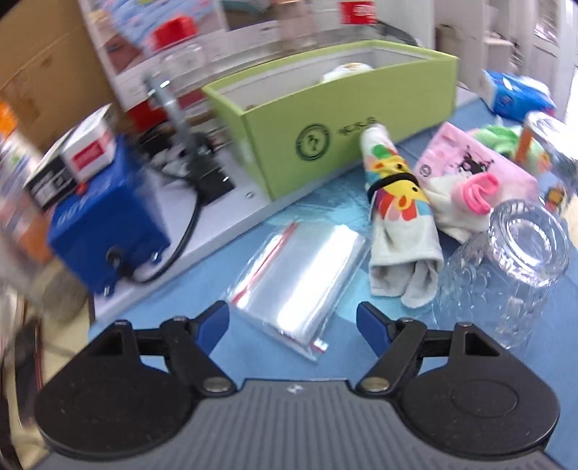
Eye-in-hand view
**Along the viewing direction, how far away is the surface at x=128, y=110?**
Looks like 13.6in.

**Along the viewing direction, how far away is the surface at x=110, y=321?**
Looks like 8.1in.

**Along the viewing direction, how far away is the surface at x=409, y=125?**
Looks like 10.6in.

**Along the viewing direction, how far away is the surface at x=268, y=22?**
Looks like 14.9in.

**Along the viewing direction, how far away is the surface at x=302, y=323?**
Looks like 7.1in.

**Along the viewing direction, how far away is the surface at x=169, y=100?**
Looks like 9.1in.

